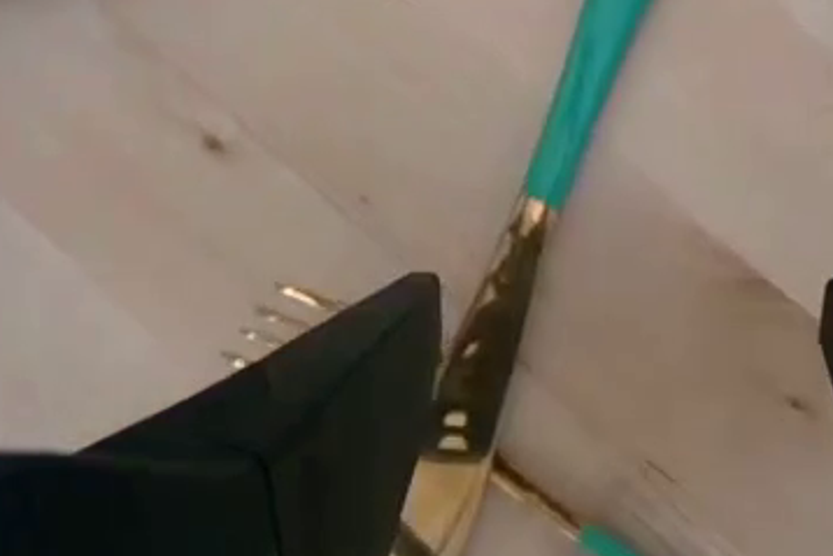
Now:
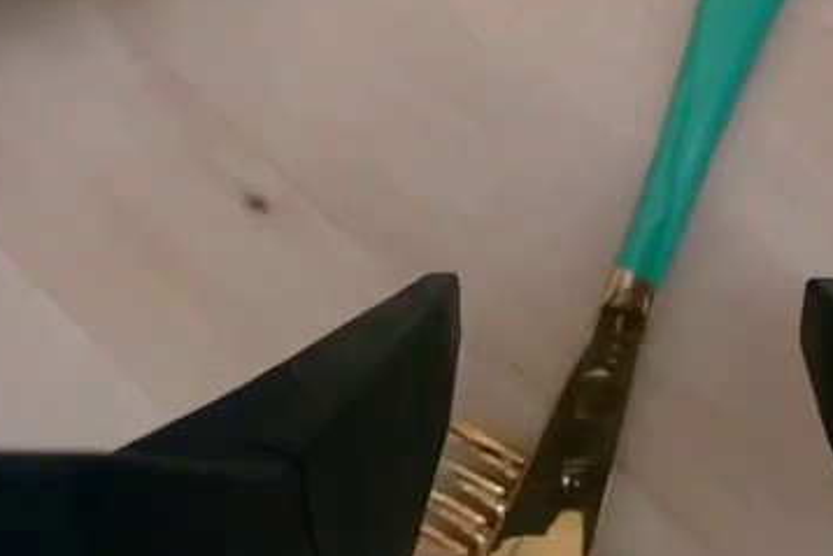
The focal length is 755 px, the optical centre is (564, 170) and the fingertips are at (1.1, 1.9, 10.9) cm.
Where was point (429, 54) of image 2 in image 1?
[361, 15]
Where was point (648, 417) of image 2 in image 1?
[547, 322]
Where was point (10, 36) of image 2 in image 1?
out of view
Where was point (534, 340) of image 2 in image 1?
[450, 256]
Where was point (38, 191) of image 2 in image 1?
[22, 137]
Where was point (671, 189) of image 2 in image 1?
[571, 131]
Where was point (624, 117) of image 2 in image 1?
[528, 65]
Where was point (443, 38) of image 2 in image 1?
[373, 1]
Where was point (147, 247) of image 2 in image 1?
[120, 185]
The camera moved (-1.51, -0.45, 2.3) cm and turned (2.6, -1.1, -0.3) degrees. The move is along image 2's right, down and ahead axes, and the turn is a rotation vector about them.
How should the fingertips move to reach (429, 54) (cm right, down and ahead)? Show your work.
Same point in image 1: (361, 15)
Lens distortion: small
Without the rotation = (361, 15) rotated by (-2.6, 1.1, 0.3) degrees = (379, 50)
Shift in x = 379 - 429 = -50 px
Pixels from centre = 379 - 564 = -185 px
Depth = (focal length * move right - pixels from centre * move ahead) / shift = (755 * (-1.51) - (-185) * 2.3) / (-50) = (-1140.05 - (-425.5)) / (-50) = -714.55 / (-50) = 14.3 cm
Right of the camera = (x - centre x) * depth / focal length = (429 - 564) * 14.3 / 755 = -2.6 cm
Down from the camera = (y - centre y) * depth / focal length = (54 - 170) * 14.3 / 755 = -2.2 cm
Offset = (right, down, depth) - fingertips = (-2.6, -2.2, 14.3) - (1.1, 1.9, 10.9) = (-3.7, -4.1, 3.4) cm
Between the fingers? no
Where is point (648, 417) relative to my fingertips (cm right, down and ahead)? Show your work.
Same point in image 1: (547, 322)
Lens distortion: small
Without the rotation = (547, 322) rotated by (-2.6, 1.1, 0.3) degrees = (561, 358)
Shift in x = 561 - 648 = -87 px
Pixels from centre = 561 - 564 = -3 px
Depth = (focal length * move right - pixels from centre * move ahead) / shift = (755 * (-1.51) - (-3) * 2.3) / (-87) = (-1140.05 - (-6.9)) / (-87) = -1133.15 / (-87) = 13.0 cm
Right of the camera = (x - centre x) * depth / focal length = (648 - 564) * 13.0 / 755 = 1.4 cm
Down from the camera = (y - centre y) * depth / focal length = (417 - 170) * 13.0 / 755 = 4.3 cm
Offset = (right, down, depth) - fingertips = (1.4, 4.3, 13.0) - (1.1, 1.9, 10.9) = (0.3, 2.4, 2.1) cm
Between the fingers? no
